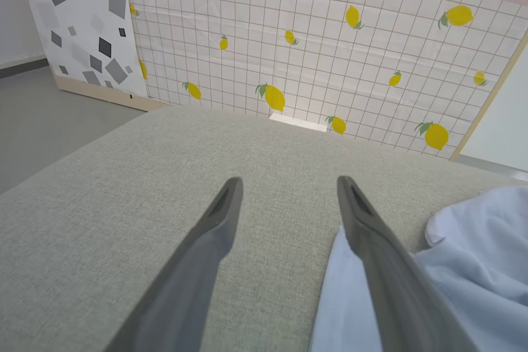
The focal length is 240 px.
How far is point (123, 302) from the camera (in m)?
0.151
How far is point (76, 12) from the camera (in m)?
0.886
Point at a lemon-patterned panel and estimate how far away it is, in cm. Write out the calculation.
Position in the image: (334, 63)
Edge pixels: (147, 79), (498, 79)
Size in pixels = 498 − 147 = 351 px
Actual size ≈ 124.7 cm
Depth = focal length × actual size / size in pixels = 240 × 124.7 / 351 = 85.3 cm
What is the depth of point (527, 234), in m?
0.217
